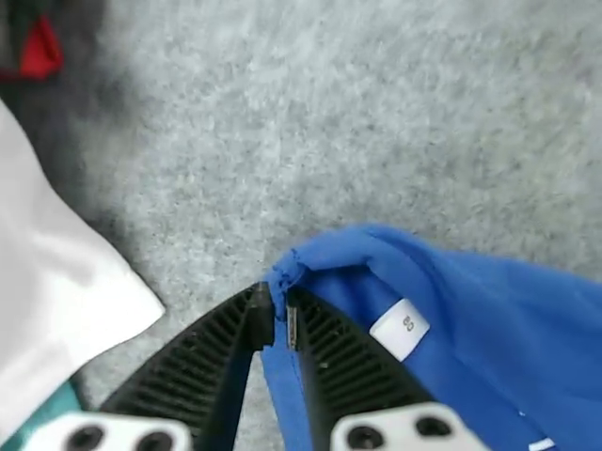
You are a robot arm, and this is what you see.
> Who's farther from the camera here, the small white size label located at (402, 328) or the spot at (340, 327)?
small white size label located at (402, 328)
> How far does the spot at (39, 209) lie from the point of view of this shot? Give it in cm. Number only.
13.5
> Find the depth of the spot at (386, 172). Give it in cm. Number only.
13.1
